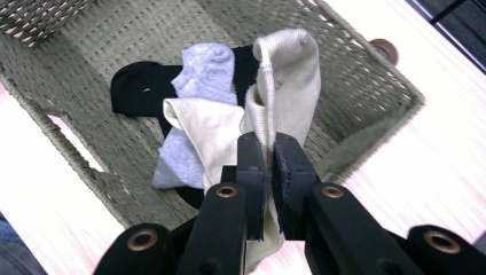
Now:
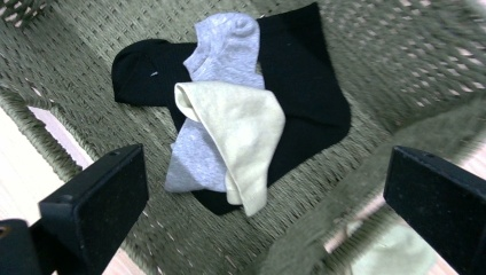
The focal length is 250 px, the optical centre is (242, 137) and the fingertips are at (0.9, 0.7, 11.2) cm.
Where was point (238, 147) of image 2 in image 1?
[214, 150]
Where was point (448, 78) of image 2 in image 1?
[371, 100]
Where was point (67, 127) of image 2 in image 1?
[74, 132]
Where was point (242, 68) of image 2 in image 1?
[219, 87]
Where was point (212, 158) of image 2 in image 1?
[193, 160]
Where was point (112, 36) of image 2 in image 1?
[112, 57]
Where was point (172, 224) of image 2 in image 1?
[158, 213]
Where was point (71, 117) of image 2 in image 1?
[77, 123]
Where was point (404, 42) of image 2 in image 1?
[340, 73]
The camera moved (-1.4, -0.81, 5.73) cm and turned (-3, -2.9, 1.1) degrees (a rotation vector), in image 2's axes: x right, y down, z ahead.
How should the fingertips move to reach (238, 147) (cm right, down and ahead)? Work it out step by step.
Match in image 1: (214, 150)
Lens distortion: small
Corrected for the turn = (214, 150) rotated by (3, 2.9, -1.1) degrees = (227, 137)
Parallax in x = 227 - 238 = -11 px
Pixels from centre = 227 - 242 = -15 px
Depth = (focal length * move right - pixels from centre * move ahead) / parallax = (250 * (-1.4) - (-15) * 5.73) / (-11) = (-350 - (-85.95)) / (-11) = -264.05 / (-11) = 24.0 cm
Right of the camera = (x - centre x) * depth / focal length = (238 - 242) * 24.0 / 250 = -0.4 cm
Down from the camera = (y - centre y) * depth / focal length = (147 - 137) * 24.0 / 250 = 1.0 cm
From the fingertips = (right, down, depth) - fingertips = (-0.4, 1.0, 24.0) - (0.9, 0.7, 11.2) = (-1.3, 0.3, 12.8) cm
If I closed now, would that point be between the fingertips? no
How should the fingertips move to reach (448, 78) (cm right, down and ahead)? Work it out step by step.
Match in image 1: (371, 100)
Lens distortion: small
Corrected for the turn = (371, 100) rotated by (3, 2.9, -1.1) degrees = (388, 83)
Parallax in x = 388 - 448 = -60 px
Pixels from centre = 388 - 242 = 146 px
Depth = (focal length * move right - pixels from centre * move ahead) / parallax = (250 * (-1.4) - 146 * 5.73) / (-60) = (-350 - 836.58) / (-60) = -1186.58 / (-60) = 19.8 cm
Right of the camera ≈ 16.5 cm
Down from the camera ≈ -4.7 cm
From the fingertips = (right, down, depth) - fingertips = (16.5, -4.7, 19.8) - (0.9, 0.7, 11.2) = (15.6, -5.4, 8.6) cm
If I closed now, would that point be between the fingertips? no
